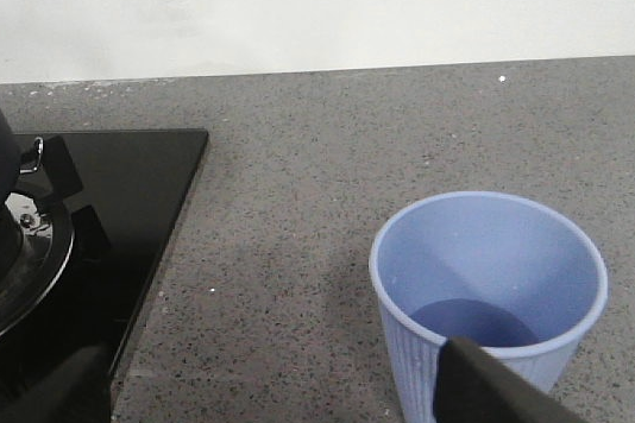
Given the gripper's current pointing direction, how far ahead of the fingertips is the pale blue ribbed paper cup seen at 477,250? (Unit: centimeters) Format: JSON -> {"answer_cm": 13.9}
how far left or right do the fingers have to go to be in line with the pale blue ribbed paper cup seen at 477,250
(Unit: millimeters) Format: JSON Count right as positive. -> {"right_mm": 90}
